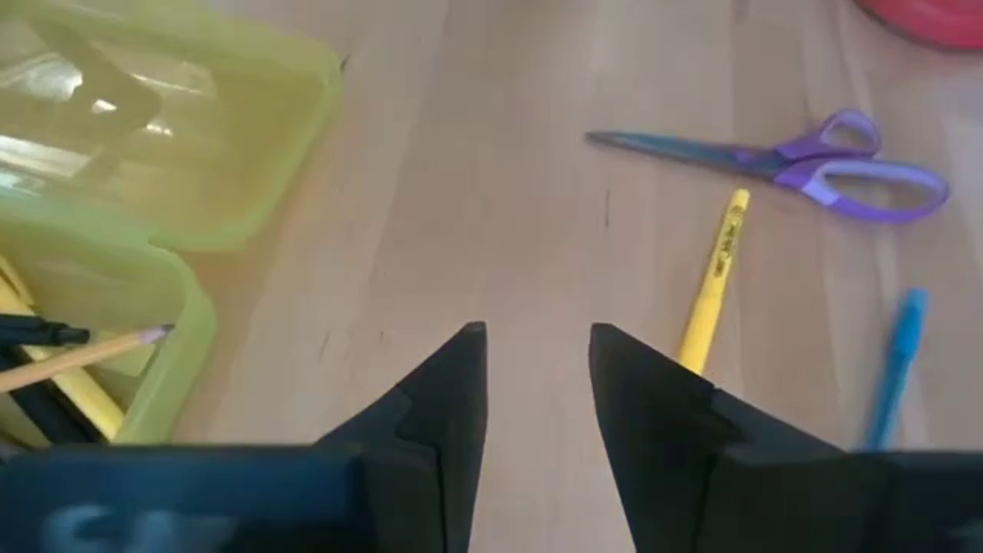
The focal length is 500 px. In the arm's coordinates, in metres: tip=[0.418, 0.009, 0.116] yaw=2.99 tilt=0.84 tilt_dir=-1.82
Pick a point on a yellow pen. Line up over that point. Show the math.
Yellow pen: at (698, 338)
Going straight down, the gripper lands at: (483, 448)
Gap right in the picture ≈ 0.102 m
Gap up in the picture ≈ 0.049 m
Picture right, in the arm's axes = (cos(yaw), sin(yaw)) = (cos(2.99), sin(2.99)) = (-0.989, 0.151)
Picture up, in the arm's axes = (-sin(yaw), cos(yaw)) = (-0.151, -0.989)
Move = gap right * picture right + gap up * picture up = 0.102 * (-0.989, 0.151) + 0.049 * (-0.151, -0.989) = (-0.108, -0.033) m
Target = tip + move = (0.418, 0.009) + (-0.108, -0.033) = (0.310, -0.024) m
Distance to move = sqrt((-0.108)^2 + (-0.033)^2) = 0.113 m
Lined up before the move (within 0.02 m)? 0.113 >= 0.02, so no
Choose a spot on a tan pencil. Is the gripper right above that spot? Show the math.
Tan pencil: at (83, 355)
Going straight down, the gripper lands at: (483, 448)
Gap right in the picture ≈ -0.155 m
Gap up in the picture ≈ 0.025 m
Picture right, in the arm's axes = (cos(yaw), sin(yaw)) = (cos(2.99), sin(2.99)) = (-0.989, 0.151)
Picture up, in the arm's axes = (-sin(yaw), cos(yaw)) = (-0.151, -0.989)
Move = gap right * picture right + gap up * picture up = -0.155 * (-0.989, 0.151) + 0.025 * (-0.151, -0.989) = (0.150, -0.048) m
Target = tip + move = (0.418, 0.009) + (0.150, -0.048) = (0.568, -0.039) m
Distance to move = sqrt(0.150^2 + (-0.048)^2) = 0.157 m
Lined up (within 0.02 m)? 0.157 >= 0.02, so no
